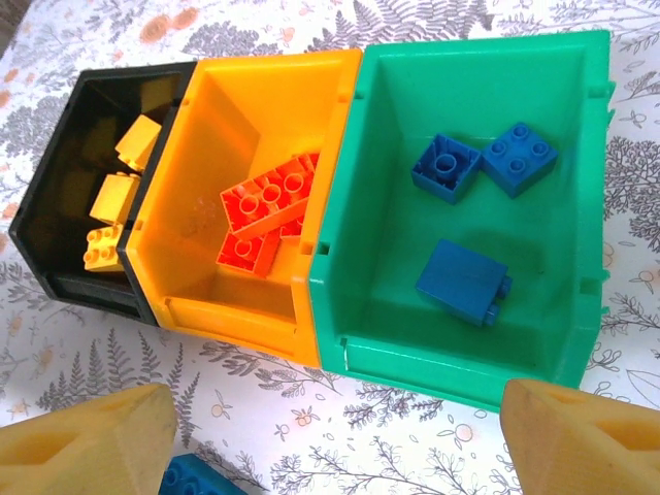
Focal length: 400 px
If a sonar at the camera pinged, whose echo would come back first, the blue brick @ (464, 281) or the square yellow brick @ (134, 149)?
[A] the square yellow brick [B] the blue brick
B
To fix the centring error on the square yellow brick @ (134, 149), should the camera be rotated left or right?
[A] right [B] left
B
Pushing the square yellow brick @ (134, 149) over toward the blue brick @ (464, 281): right or left, camera view?
[A] right [B] left
A
Suppose a sound pulse were emitted from the camera. Which would it hit sooner, the blue brick @ (464, 281) or the square yellow brick @ (134, 149)?
[A] the square yellow brick [B] the blue brick
B
Tapping the blue brick @ (464, 281) on its right edge sends it which way, toward the centre or away from the centre of the image?
[A] away from the centre [B] toward the centre
B
